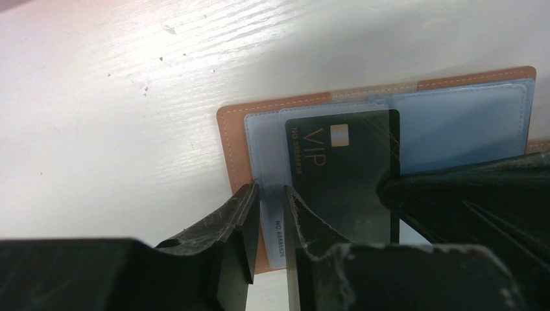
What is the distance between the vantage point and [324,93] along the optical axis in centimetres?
14.2

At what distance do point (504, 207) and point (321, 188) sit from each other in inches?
3.17

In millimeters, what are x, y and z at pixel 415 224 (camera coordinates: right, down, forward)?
(64, 31, 131)

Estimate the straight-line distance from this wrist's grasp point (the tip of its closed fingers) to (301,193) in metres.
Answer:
0.019

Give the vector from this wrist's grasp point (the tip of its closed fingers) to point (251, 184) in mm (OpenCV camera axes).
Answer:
(-9, -3, -8)

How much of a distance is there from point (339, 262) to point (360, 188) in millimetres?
130

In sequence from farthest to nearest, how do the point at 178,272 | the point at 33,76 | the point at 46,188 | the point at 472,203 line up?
the point at 46,188, the point at 33,76, the point at 472,203, the point at 178,272

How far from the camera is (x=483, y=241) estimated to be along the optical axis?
0.107 meters

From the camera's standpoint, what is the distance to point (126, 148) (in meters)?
0.150

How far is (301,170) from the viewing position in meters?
0.153

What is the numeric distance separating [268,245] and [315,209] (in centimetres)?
3.8

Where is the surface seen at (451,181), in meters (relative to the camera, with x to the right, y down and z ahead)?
(0.071, 0.009, 0.115)

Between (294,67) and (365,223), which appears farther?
(365,223)

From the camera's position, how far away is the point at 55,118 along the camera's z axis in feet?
0.473

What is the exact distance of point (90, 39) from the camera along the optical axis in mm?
132

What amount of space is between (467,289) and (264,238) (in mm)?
146

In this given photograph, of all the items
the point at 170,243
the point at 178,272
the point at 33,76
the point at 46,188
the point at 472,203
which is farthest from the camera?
the point at 46,188

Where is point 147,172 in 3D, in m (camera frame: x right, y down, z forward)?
(-0.073, 0.008, 0.155)

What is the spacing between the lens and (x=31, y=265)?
1.24 inches

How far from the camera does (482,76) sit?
5.49 inches

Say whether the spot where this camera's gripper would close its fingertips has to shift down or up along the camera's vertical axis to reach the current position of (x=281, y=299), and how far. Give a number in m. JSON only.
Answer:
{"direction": "down", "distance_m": 0.077}

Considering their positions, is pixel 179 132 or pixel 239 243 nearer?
pixel 239 243

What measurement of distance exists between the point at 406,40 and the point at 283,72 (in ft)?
0.201

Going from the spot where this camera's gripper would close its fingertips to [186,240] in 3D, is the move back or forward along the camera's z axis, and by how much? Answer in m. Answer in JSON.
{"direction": "back", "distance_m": 0.075}

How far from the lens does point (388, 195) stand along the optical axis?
14.2 cm

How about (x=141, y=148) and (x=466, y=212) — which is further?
(x=141, y=148)

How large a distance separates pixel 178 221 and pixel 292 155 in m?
0.079
